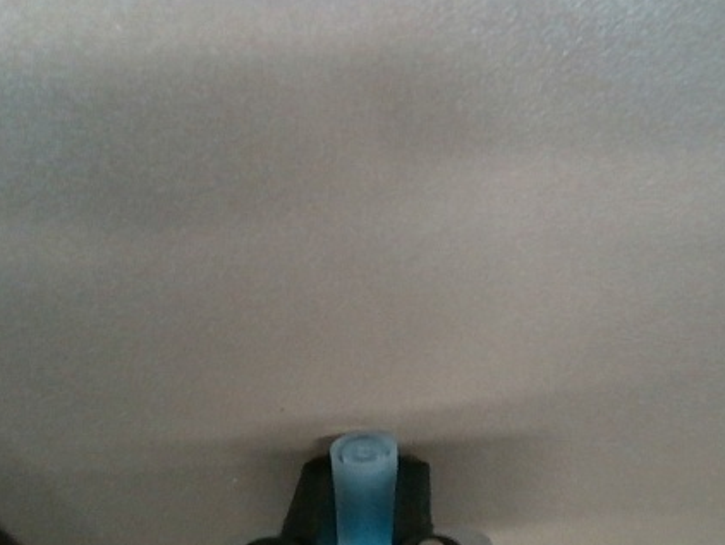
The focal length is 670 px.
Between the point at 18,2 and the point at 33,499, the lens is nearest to the point at 18,2.
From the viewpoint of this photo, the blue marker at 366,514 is 15 cm away.
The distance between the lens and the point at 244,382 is 16 cm.
